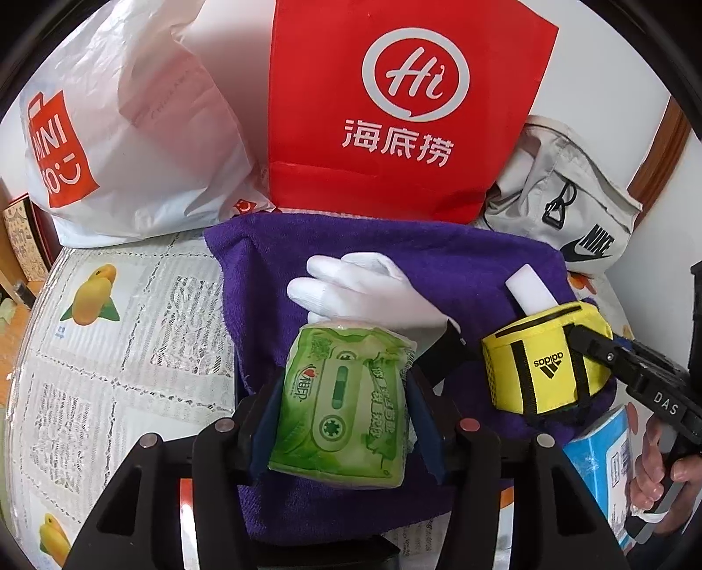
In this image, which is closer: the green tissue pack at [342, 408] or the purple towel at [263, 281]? The green tissue pack is closer to the camera.
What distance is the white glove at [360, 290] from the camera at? Approximately 15.8 centimeters.
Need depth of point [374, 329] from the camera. Roughly 11.5 centimeters from the viewpoint.
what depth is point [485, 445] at 6.3 centimeters from the camera.
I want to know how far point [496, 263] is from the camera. 25.4 centimeters, roughly.
